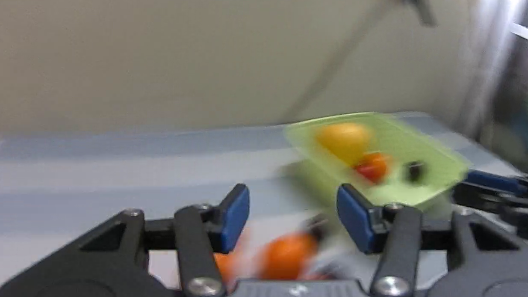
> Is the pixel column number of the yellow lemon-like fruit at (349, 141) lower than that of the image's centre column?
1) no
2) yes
1
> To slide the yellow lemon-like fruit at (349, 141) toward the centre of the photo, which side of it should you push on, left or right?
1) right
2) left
1
